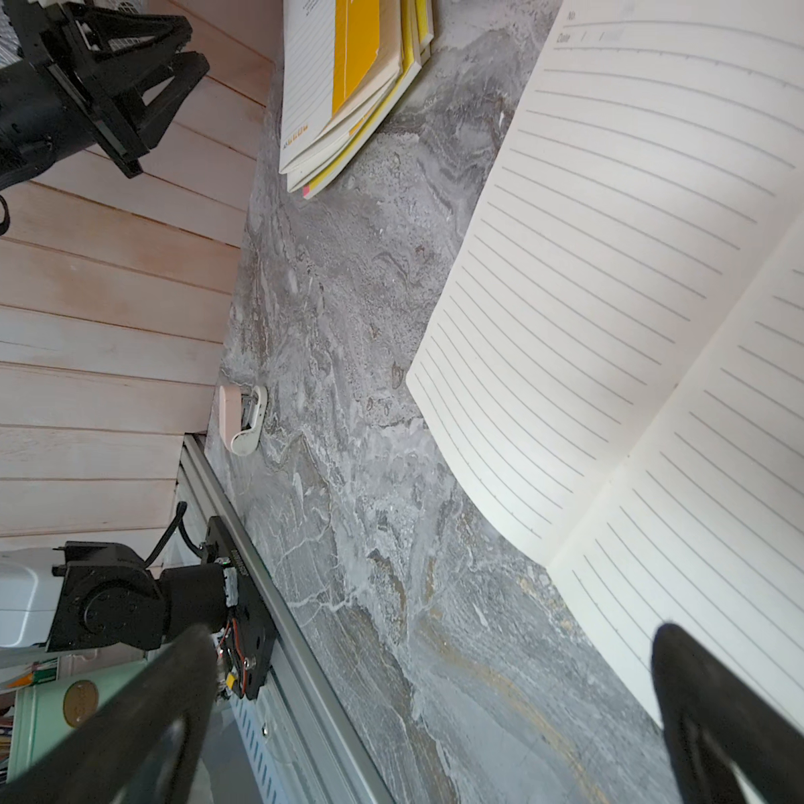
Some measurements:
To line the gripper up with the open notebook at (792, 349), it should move 108 mm to the right and 38 mm up.
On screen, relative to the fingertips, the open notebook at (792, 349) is higher.
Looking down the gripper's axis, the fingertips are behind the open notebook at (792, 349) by 67 mm.
